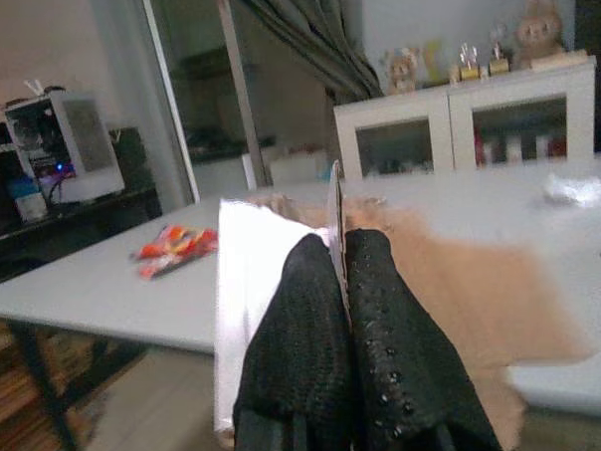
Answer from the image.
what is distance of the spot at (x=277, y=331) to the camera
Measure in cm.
Roughly 6.4 cm.

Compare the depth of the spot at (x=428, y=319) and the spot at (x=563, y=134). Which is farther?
The spot at (x=563, y=134), by depth.

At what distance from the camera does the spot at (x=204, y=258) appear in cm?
I'd estimate 64.7 cm.

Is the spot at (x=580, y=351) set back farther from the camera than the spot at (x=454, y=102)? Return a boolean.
false

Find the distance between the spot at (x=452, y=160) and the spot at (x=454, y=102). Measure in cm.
About 17.6 cm.

